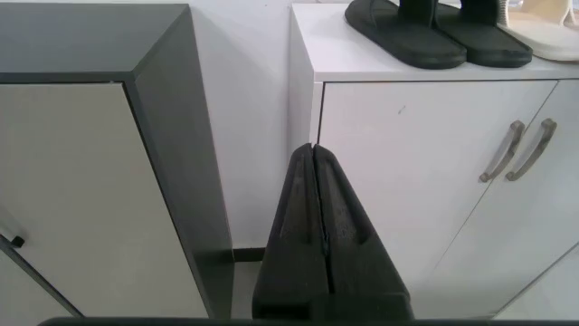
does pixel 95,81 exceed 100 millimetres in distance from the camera Yes.
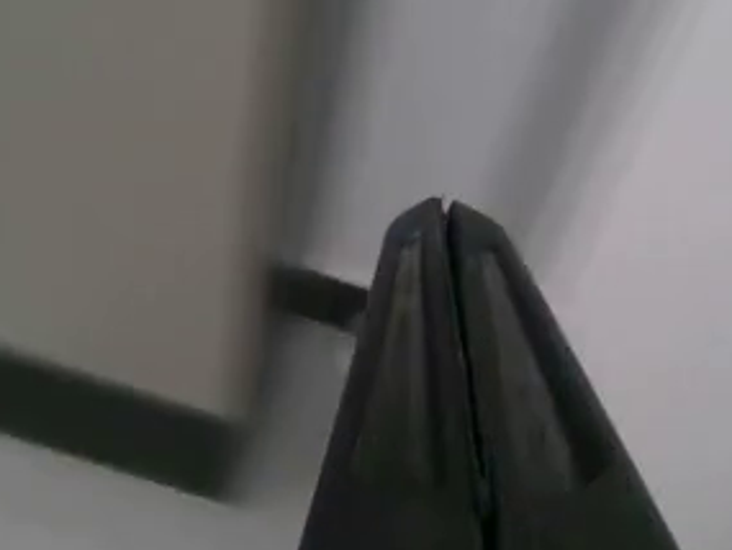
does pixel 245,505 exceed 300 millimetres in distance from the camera Yes.
